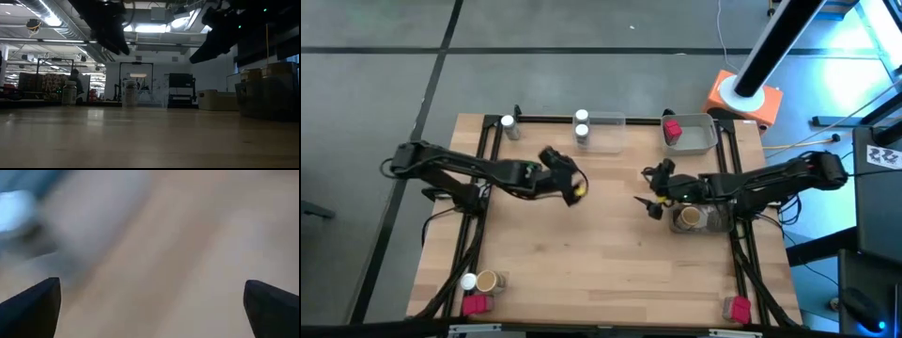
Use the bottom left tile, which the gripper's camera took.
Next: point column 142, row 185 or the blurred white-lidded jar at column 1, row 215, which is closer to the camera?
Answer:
The blurred white-lidded jar at column 1, row 215, by the look of it.
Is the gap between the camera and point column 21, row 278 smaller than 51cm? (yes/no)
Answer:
Yes
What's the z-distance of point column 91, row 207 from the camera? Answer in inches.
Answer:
Estimated at 14.2in.
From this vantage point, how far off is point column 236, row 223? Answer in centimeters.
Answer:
It's 31.4cm away.
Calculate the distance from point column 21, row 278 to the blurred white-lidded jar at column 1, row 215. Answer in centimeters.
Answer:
12.1cm or so.
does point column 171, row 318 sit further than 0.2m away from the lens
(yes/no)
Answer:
Yes
